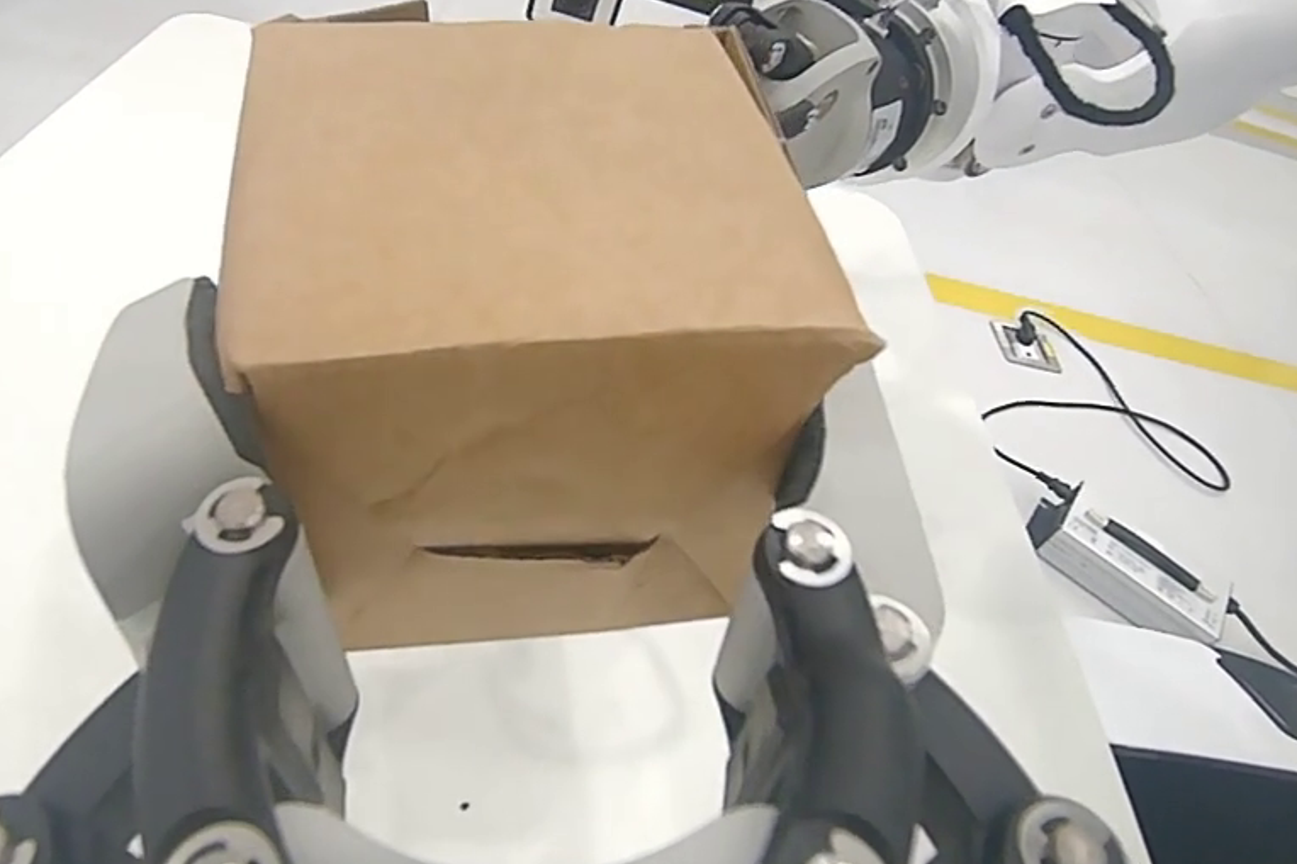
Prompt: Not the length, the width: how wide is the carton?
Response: To grasp the carton, the gripper must open about 7.8 cm.

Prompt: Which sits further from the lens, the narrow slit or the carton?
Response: Comparing how far the carton and the narrow slit are from the camera, the farther is the narrow slit.

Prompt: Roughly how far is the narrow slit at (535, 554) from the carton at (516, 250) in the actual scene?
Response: In the real scene, the narrow slit and the carton are separated by 4.9 cm, point to point.

